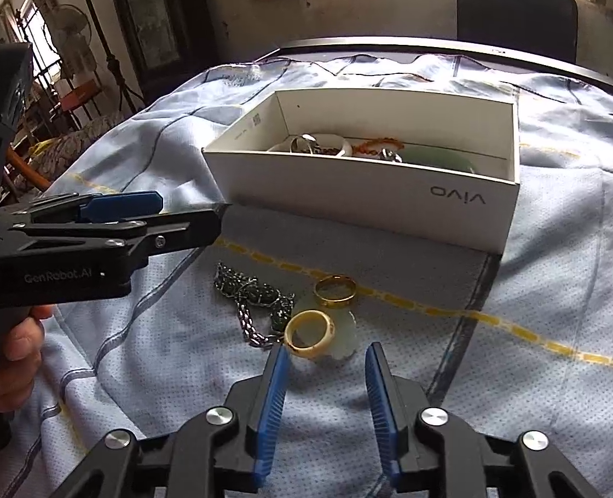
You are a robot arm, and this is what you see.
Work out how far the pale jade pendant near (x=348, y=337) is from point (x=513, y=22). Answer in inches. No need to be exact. It comes to 47 in.
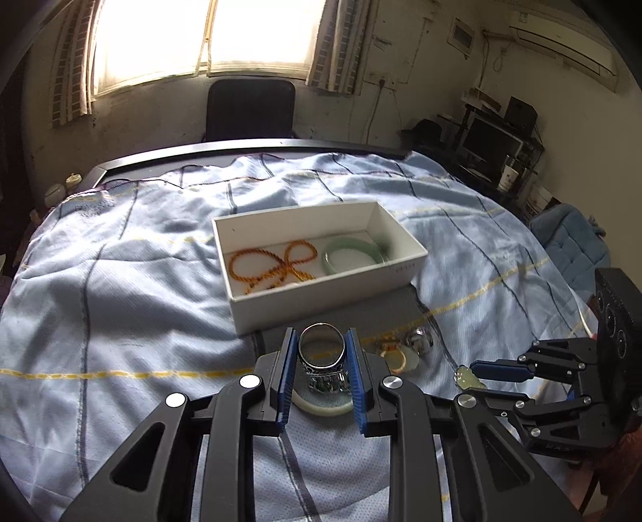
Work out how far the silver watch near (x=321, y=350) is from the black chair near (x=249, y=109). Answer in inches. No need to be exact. It comes to 46 in.
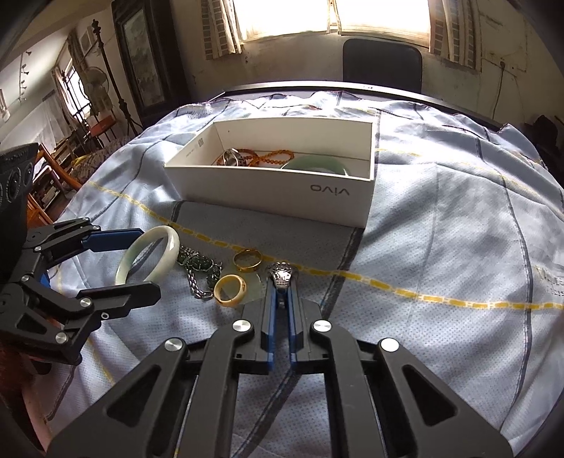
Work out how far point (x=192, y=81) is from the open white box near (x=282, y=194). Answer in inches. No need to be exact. It comes to 67 in.
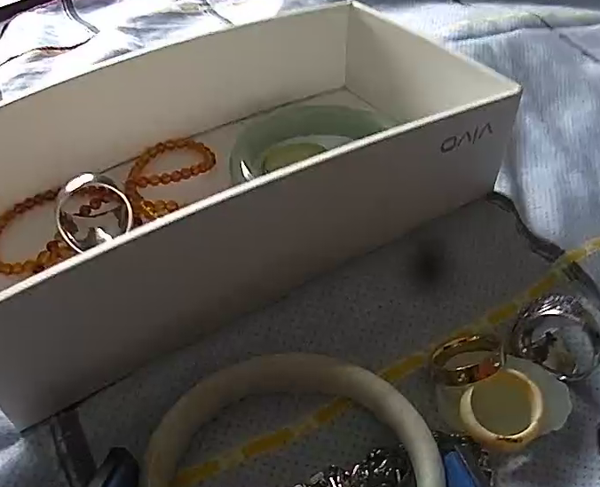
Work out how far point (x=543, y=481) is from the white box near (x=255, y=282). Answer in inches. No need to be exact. It comes to 4 in.
